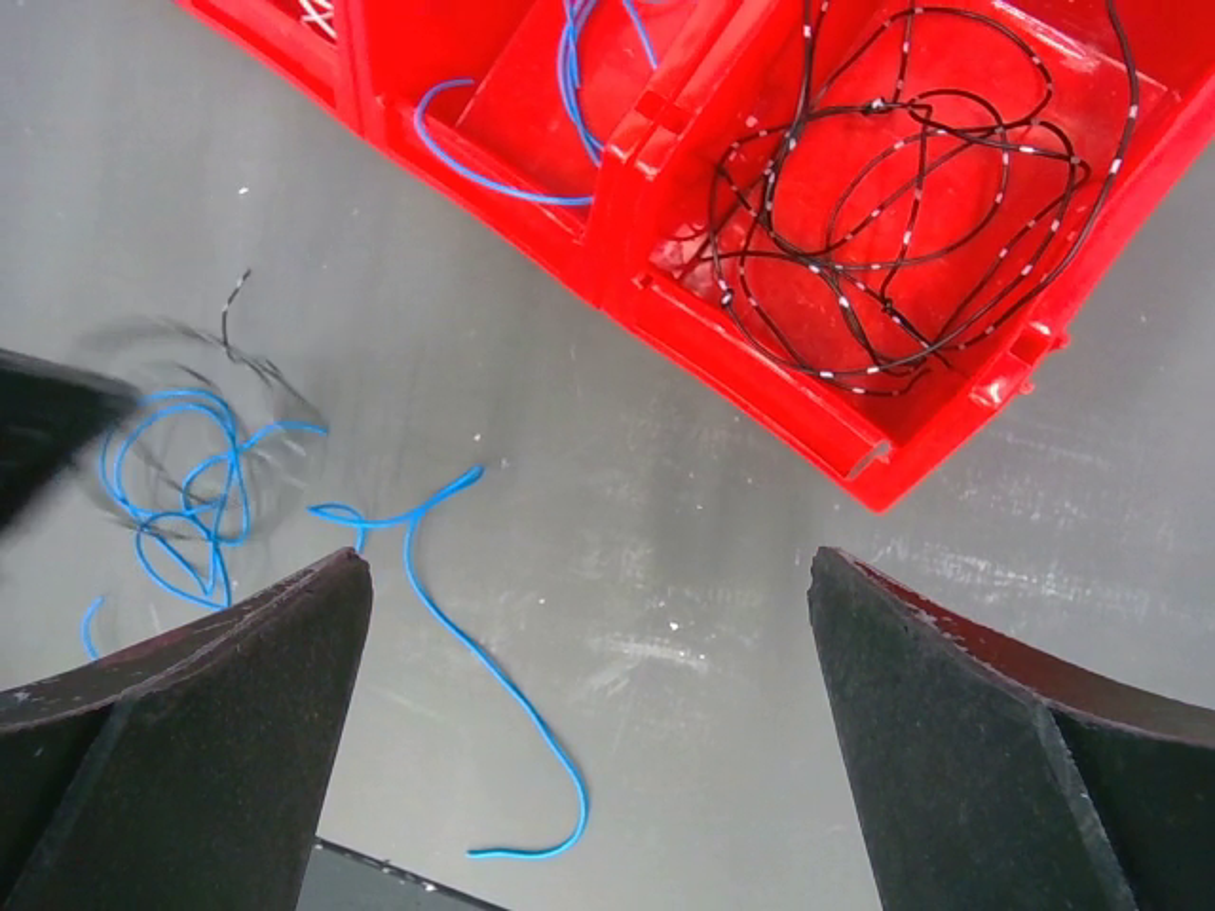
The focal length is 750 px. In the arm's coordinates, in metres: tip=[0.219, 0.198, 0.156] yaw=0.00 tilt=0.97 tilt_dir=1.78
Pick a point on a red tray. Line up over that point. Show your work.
Red tray: pixel (669, 122)
Going straight down, the gripper lands at: (705, 537)
Gap right in the picture ≈ 0.005 m, after correcting for the viewing angle (in raw pixels, the point is left of the landing spot)
Gap up in the picture ≈ 0.121 m
Picture right, in the arm's axes = (cos(yaw), sin(yaw)) = (cos(0.00), sin(0.00)) = (1.000, 0.000)
Picture up, in the arm's axes = (-sin(yaw), cos(yaw)) = (0.000, 1.000)
Move = gap right · picture right + gap up · picture up = 0.005 · (1.000, 0.000) + 0.121 · (0.000, 1.000) = (0.005, 0.121) m
Target = tip + move = (0.219, 0.198) + (0.005, 0.121) = (0.224, 0.319) m
Distance to move = √(0.005² + 0.121²) = 0.121 m
Already lined up (within 0.02 m)? 0.121 ≥ 0.02, so no
